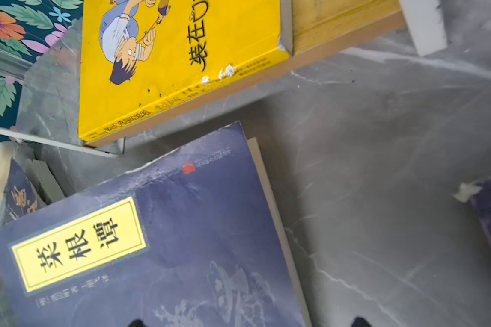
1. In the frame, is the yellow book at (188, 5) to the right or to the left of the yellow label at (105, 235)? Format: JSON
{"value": "right"}
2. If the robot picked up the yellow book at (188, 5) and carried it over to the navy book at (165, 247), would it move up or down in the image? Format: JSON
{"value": "down"}
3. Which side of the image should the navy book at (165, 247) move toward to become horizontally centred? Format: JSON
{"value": "right"}
